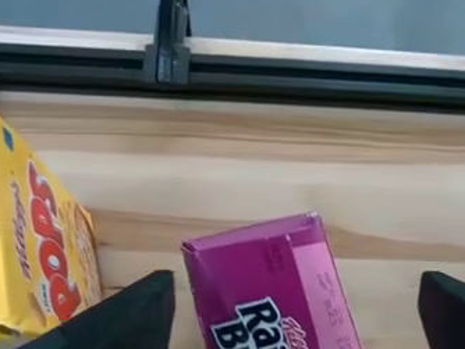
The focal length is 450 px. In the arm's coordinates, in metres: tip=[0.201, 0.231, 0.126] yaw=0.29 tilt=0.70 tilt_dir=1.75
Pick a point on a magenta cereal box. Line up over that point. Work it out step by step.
Magenta cereal box: pixel (287, 330)
Going straight down, the gripper lands at: (294, 302)
Error right in the image ≈ -0.002 m
Error up in the image ≈ -0.007 m
Image right, in the arm's axes = (cos(yaw), sin(yaw)) = (cos(0.29), sin(0.29)) = (0.958, 0.286)
Image up, in the arm's axes = (-sin(yaw), cos(yaw)) = (-0.286, 0.958)
Move = error right × image right + error up × image up = -0.002 × (0.958, 0.286) + (-0.007) × (-0.286, 0.958) = (0.000, -0.007) m
Target = tip + move = (0.201, 0.231) + (0.000, -0.007) = (0.201, 0.224) m
Length of the move = √(0.000² + (-0.007)²) = 0.007 m
Lined up already (within 0.02 m)? 0.007 < 0.02, so yes
